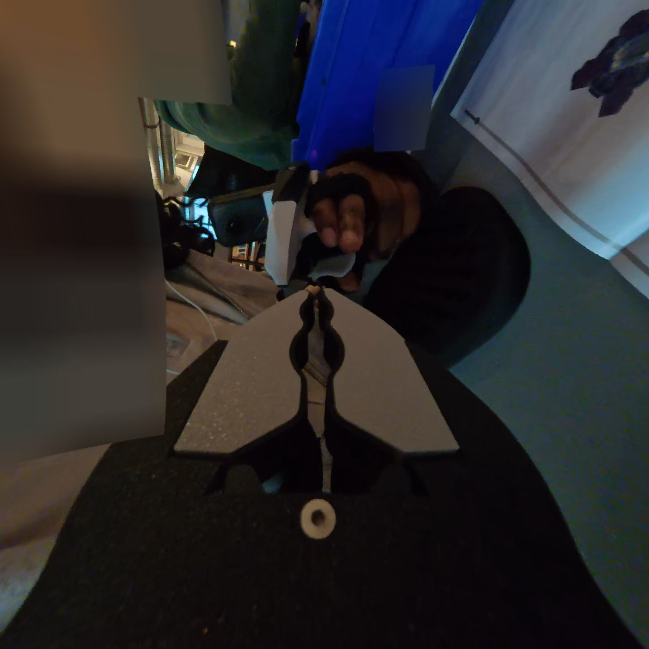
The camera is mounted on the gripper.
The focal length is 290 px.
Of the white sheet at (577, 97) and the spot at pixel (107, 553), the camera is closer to the spot at pixel (107, 553).
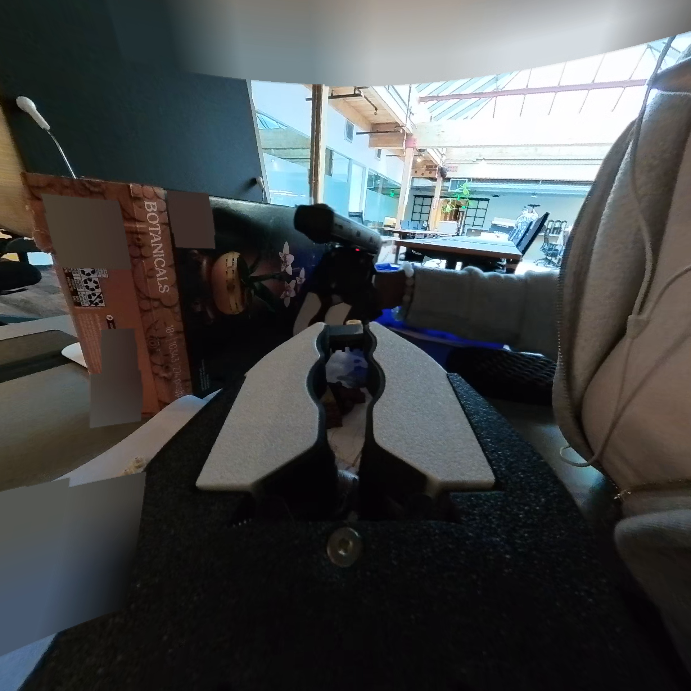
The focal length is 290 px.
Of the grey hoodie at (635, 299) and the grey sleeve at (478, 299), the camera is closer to the grey hoodie.
